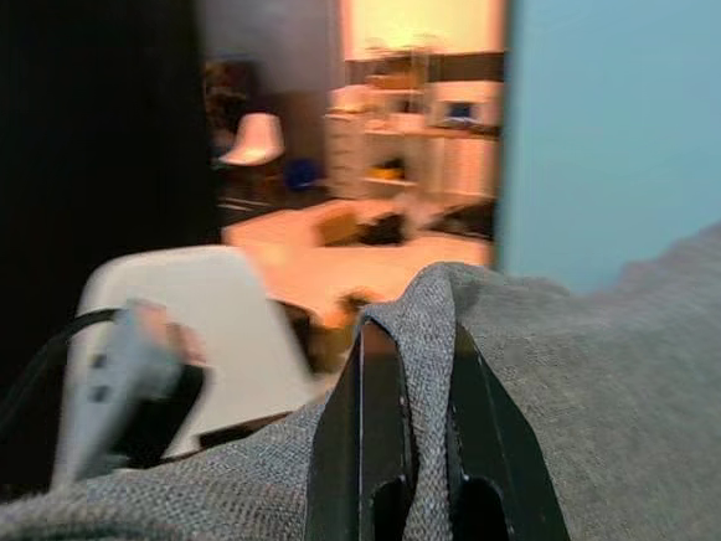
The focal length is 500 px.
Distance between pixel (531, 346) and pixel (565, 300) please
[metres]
Around 0.022 metres.
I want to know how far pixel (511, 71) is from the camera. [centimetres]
Roughly 58.8 centimetres.
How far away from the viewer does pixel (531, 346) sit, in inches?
Roughly 4.5 inches.
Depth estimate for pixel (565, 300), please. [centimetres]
It's roughly 12.8 centimetres from the lens.
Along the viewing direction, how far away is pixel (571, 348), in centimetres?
The depth is 11.5 centimetres.
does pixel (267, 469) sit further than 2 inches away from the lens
yep
